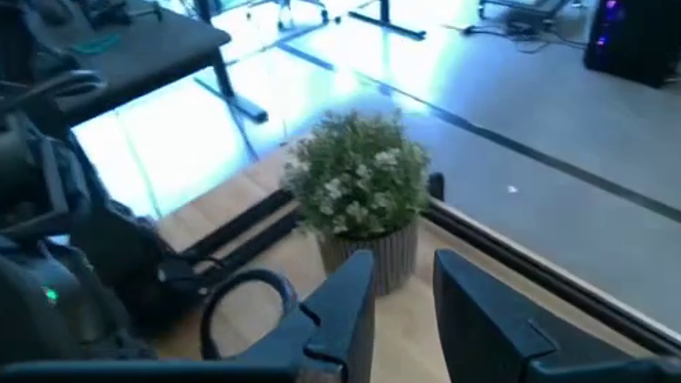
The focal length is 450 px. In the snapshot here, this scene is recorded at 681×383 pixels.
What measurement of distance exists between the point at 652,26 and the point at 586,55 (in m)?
0.406

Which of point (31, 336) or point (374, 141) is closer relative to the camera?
point (31, 336)

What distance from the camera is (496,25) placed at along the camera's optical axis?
335.2cm

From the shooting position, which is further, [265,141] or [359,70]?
[359,70]

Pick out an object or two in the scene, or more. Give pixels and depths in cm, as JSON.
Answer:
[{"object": "potted plant", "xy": [357, 190], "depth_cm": 46.6}]

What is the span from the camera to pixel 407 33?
3.442 meters

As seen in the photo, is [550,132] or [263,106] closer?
[550,132]

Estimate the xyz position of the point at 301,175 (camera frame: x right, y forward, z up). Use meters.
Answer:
(-0.043, 0.501, 0.018)

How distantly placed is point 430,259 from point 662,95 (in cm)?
259.1

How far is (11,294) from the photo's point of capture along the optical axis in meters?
0.161

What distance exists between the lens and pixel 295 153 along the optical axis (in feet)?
1.725

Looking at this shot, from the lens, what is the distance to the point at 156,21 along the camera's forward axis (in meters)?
1.035

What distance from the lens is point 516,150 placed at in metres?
2.217

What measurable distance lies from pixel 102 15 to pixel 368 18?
2.949 metres

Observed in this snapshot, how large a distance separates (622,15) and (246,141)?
2.325m

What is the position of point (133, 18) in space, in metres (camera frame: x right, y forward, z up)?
(-0.478, 1.050, 0.400)

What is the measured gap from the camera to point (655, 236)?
1.702m

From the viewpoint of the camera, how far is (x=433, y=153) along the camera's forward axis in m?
2.281
